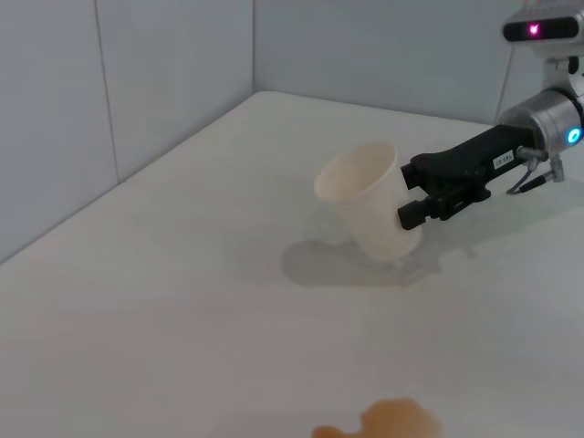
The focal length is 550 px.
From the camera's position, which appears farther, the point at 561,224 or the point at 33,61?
the point at 561,224

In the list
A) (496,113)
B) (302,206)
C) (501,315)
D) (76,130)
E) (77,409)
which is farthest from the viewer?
(496,113)

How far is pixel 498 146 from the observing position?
1.560 feet

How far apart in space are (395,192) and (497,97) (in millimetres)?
490

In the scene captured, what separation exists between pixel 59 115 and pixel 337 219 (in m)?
0.293

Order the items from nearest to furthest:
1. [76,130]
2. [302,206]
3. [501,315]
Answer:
[501,315]
[76,130]
[302,206]

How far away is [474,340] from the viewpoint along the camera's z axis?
444 mm

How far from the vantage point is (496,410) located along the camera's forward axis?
1.263 feet

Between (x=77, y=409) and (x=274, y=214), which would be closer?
(x=77, y=409)

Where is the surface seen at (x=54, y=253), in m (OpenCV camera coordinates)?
(-0.212, 0.029, 0.514)

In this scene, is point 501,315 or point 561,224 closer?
point 501,315

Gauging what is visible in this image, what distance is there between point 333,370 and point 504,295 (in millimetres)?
190

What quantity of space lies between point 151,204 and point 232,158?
154mm

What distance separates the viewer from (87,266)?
0.499m

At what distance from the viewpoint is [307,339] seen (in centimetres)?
43.4

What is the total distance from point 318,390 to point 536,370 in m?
0.167

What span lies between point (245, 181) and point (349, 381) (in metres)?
0.326

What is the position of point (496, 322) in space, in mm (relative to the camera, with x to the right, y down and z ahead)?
(175, 84, 466)

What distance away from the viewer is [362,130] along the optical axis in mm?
831

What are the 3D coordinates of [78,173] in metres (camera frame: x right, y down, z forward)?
(-0.209, -0.048, 0.567)

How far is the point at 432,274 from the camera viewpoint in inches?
20.48

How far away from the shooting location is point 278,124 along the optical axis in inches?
32.80

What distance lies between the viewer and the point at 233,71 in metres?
0.871
